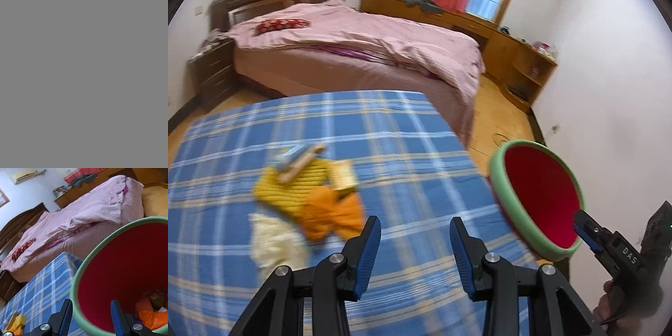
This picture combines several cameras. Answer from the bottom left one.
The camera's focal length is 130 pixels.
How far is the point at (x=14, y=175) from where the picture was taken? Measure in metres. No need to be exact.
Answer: 2.43 m
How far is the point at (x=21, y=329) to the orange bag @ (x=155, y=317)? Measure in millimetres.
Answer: 352 mm
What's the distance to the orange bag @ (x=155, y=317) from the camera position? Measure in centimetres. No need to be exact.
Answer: 26 cm
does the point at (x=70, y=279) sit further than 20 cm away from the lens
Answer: yes
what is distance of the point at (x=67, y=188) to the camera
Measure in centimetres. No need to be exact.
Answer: 343 cm
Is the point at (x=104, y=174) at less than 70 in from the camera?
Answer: no
